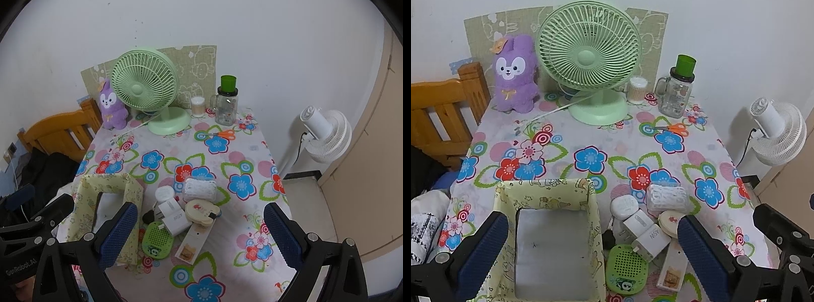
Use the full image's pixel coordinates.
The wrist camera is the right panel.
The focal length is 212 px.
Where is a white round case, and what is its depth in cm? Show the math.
Location: (624, 206)
Endpoints: (611, 214), (635, 198)
Span in pixels = √((635 − 611)² + (214 − 198)²) = 29 px
True span ≈ 5.5 cm
Distance = focal length × true span ÷ span in pixels = 212 × 5.5 ÷ 29 = 40.2 cm
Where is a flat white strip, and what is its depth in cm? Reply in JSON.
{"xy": [672, 271], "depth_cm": 30.0}
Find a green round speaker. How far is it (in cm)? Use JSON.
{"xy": [626, 267], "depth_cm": 32.3}
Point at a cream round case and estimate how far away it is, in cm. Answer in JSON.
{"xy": [671, 217], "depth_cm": 36.8}
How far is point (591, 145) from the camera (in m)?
0.519
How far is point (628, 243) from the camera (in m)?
0.358
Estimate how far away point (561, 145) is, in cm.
51.6
